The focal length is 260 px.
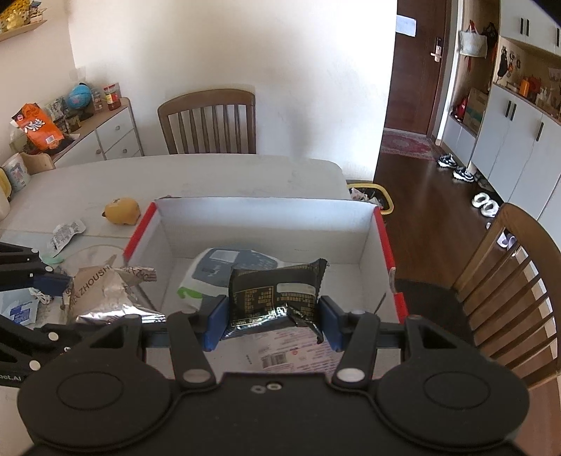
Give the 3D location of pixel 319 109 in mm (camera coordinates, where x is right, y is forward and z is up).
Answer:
(206, 1073, 591)

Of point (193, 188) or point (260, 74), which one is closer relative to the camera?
point (193, 188)

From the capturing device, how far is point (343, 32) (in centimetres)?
79.8

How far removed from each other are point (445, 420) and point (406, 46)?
2969mm

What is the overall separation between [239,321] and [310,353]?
128 millimetres

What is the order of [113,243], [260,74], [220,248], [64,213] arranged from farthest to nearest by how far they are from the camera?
[260,74], [64,213], [113,243], [220,248]

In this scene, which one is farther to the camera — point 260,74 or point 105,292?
point 260,74

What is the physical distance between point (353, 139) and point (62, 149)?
127.9cm

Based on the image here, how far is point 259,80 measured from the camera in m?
1.006

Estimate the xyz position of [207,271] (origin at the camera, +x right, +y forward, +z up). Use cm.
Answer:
(-7.7, 29.1, -3.7)

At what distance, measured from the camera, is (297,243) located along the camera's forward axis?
33.5 cm

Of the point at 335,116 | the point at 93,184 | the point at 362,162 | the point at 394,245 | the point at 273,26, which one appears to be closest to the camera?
the point at 93,184

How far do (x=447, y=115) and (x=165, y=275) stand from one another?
2966mm

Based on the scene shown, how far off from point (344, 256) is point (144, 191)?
0.425m

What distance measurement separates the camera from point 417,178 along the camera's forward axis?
1.877 metres

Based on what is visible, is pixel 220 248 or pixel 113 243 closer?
pixel 220 248

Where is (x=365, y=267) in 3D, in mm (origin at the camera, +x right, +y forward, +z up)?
(115, 314, -36)

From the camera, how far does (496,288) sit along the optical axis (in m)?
0.502

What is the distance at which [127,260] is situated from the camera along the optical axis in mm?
242

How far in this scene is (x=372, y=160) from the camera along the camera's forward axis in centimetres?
121.6

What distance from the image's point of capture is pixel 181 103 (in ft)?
3.273

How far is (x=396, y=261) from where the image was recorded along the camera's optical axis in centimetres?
129.8

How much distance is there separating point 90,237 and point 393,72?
285.9 cm
